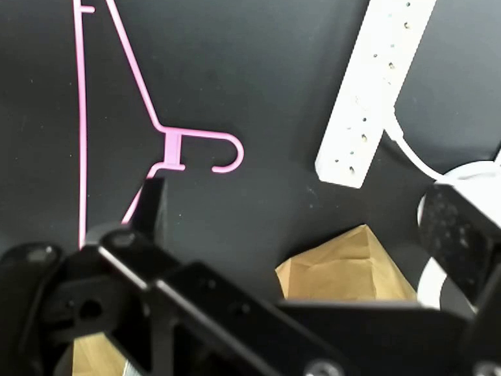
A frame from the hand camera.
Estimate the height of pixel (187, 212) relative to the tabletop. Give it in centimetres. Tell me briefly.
Its height is 0.0 cm.
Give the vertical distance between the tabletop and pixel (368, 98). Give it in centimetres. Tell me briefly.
Its height is 2.4 cm.
